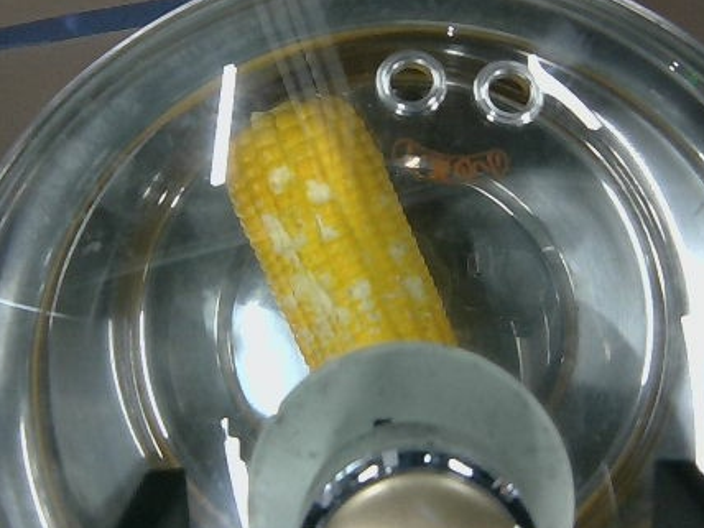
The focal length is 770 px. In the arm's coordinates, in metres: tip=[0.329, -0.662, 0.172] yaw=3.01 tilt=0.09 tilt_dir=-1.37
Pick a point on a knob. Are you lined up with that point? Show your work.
Knob: at (405, 471)
Going straight down, the gripper lands at: (414, 481)
Gap right in the image ≈ -0.002 m
Gap up in the image ≈ 0.011 m
Image right, in the arm's axes = (cos(yaw), sin(yaw)) = (cos(3.01), sin(3.01)) = (-0.991, 0.131)
Image up, in the arm's axes = (-sin(yaw), cos(yaw)) = (-0.131, -0.991)
Move = gap right · image right + gap up · image up = -0.002 · (-0.991, 0.131) + 0.011 · (-0.131, -0.991) = (0.001, -0.011) m
Target = tip + move = (0.329, -0.662) + (0.001, -0.011) = (0.330, -0.673) m
Length of the move = √(0.001² + (-0.011)²) = 0.011 m
Lined up (within 0.02 m)? 0.011 < 0.02, so yes
